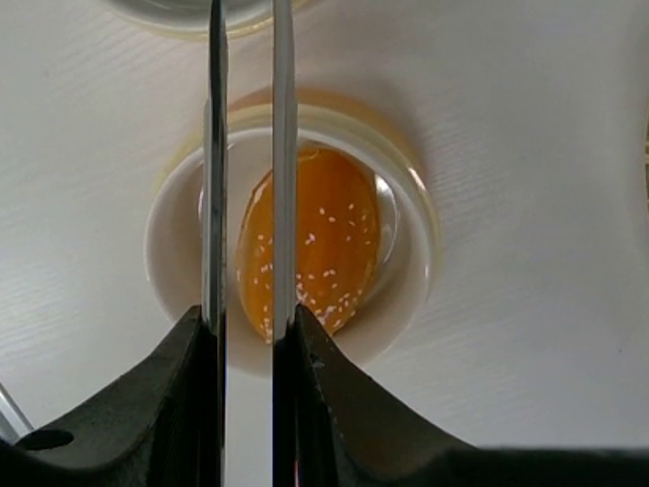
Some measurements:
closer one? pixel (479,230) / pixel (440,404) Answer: pixel (479,230)
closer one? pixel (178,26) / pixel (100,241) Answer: pixel (178,26)
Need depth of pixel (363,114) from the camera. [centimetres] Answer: roughly 24.9 cm
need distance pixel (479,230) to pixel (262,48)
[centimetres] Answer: roughly 12.3 cm
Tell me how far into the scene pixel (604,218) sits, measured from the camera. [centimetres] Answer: roughly 27.2 cm
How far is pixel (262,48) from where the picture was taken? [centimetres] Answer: roughly 25.0 cm
